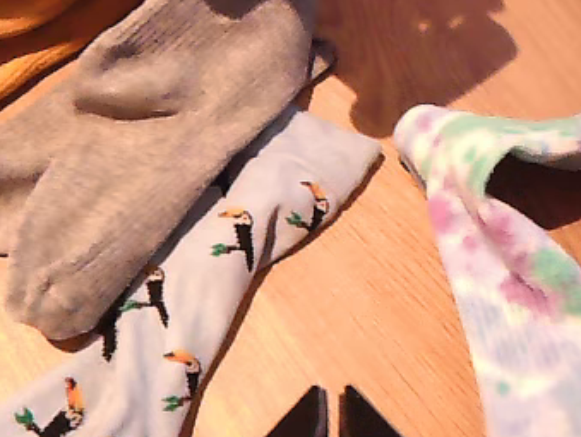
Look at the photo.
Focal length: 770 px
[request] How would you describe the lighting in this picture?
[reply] The lighting is warm and bright, with some dark shadows on the surface.
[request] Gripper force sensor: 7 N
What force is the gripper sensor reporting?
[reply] The gripper force sensor reads 7 N.
[request] Of the spot at (456, 125) and the spot at (323, 412), which is a longer way from the camera?
[reply] The spot at (456, 125).
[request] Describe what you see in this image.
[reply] Several socks, including a plain grey one, one with a bird print and a pastel tie-dye one, lie on a wooden surface, with some orange-yellow fabric in the corner and dark gripper tips at the bottom edge.
[request] Estimate how far from the lens the toucan-print sock seen at (129, 415) is. Answer in mm.
[reply] 284mm.
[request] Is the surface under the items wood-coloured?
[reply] Yes, it is.
